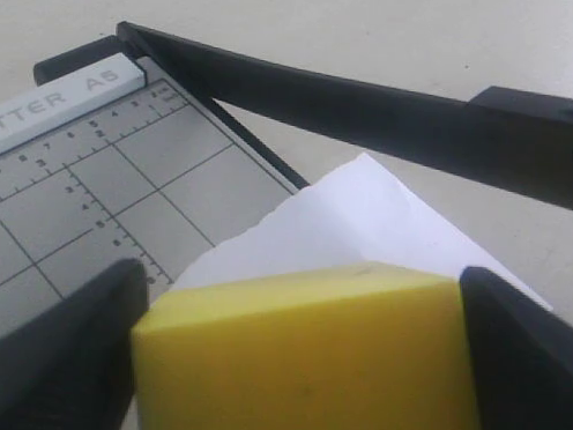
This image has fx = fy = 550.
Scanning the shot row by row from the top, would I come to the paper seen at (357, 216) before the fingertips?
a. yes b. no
a
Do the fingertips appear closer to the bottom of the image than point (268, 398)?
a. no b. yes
a
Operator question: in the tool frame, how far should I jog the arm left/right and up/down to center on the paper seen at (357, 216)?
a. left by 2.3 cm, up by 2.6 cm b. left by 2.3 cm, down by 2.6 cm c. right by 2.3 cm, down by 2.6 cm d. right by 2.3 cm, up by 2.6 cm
c
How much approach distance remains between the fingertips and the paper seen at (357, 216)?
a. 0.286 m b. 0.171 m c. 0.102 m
c
